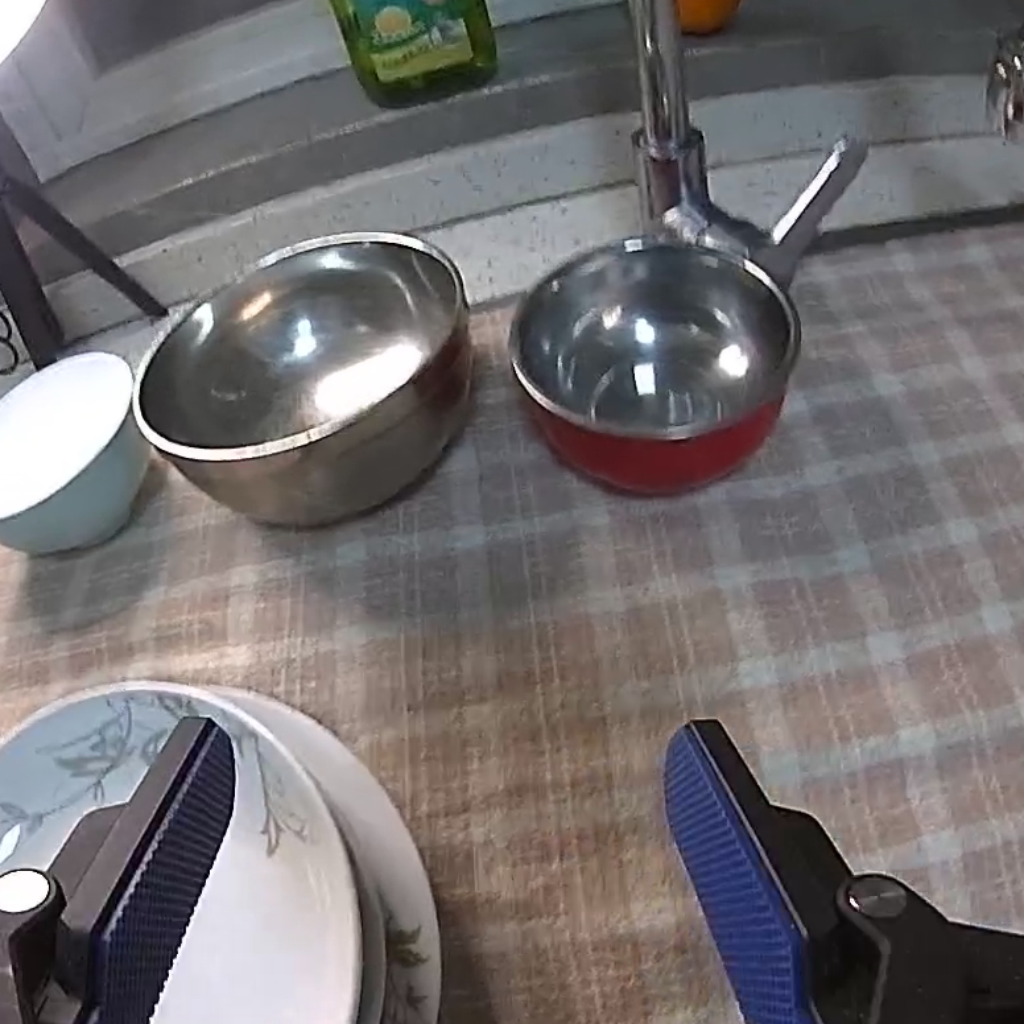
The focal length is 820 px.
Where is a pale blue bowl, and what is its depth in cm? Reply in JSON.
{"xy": [48, 449], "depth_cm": 34.8}
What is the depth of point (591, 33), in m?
0.485
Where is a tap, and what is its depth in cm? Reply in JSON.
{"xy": [655, 0], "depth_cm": 28.4}
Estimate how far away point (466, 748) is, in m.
0.277
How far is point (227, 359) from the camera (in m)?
0.365
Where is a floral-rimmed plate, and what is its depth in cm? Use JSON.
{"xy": [404, 977], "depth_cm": 21.2}
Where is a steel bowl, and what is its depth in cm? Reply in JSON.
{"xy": [312, 383], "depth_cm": 36.8}
